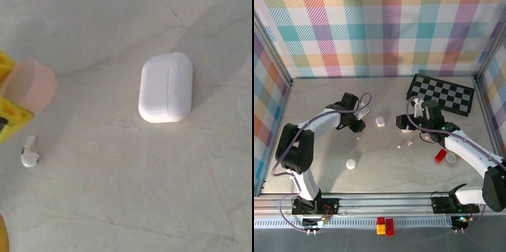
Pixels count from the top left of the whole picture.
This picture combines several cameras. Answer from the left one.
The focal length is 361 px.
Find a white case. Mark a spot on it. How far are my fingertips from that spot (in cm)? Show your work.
Where the fingertips would meet: at (147, 231), depth ≈ 9.3 cm
White case: at (166, 87), depth ≈ 28.7 cm
Forward = object depth - fingertip depth = 28.7 - 9.3 = 19.4 cm
Right of the fingertips ≈ 1.8 cm
Down from the fingertips ≈ -4.2 cm
Straight-line distance = sqrt(forward^2 + right^2 + down^2) = sqrt(19.4^2 + 1.8^2 + (-4.2)^2) = 19.9 cm
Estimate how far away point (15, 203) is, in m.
0.340
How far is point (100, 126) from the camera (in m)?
0.329
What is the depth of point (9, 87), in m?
0.289
